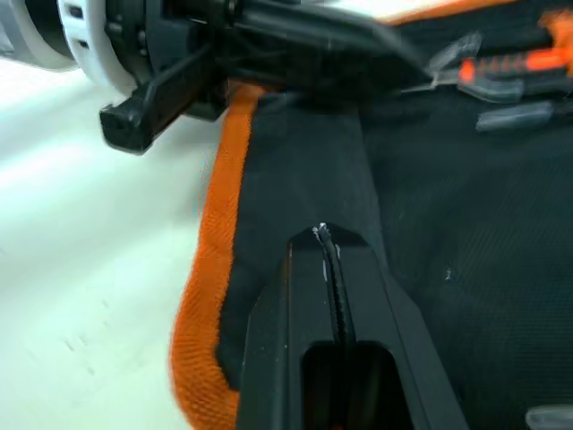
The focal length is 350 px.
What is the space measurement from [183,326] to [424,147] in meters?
0.103

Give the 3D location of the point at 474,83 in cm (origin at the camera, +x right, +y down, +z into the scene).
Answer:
(7.8, -5.3, 14.5)

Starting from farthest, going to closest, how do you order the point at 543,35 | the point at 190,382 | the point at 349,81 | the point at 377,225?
the point at 543,35 > the point at 349,81 > the point at 377,225 > the point at 190,382

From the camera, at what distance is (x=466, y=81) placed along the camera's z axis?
0.147m

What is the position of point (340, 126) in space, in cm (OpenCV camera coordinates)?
(2.1, -3.4, 13.9)

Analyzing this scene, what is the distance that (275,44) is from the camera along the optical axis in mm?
130

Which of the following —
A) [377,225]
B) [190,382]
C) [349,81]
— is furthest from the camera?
[349,81]

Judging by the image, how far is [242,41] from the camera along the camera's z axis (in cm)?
13.1

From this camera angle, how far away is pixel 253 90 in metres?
0.162

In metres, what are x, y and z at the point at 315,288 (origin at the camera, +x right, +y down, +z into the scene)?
(0.005, 0.014, 0.066)

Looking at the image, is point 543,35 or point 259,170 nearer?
point 259,170

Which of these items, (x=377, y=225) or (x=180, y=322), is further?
(x=377, y=225)

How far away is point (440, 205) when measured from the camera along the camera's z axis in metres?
0.113

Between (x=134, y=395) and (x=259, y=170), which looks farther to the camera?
(x=259, y=170)

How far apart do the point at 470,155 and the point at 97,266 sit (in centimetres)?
14.5

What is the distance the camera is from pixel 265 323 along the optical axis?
6.2 centimetres

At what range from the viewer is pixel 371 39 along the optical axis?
12.5 centimetres

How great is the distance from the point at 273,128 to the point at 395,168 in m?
0.051

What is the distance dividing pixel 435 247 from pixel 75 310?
123 millimetres

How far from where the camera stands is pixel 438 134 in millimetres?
134

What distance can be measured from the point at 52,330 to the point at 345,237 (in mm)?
108

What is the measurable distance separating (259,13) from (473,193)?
0.323 feet

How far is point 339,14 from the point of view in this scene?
5.01 inches
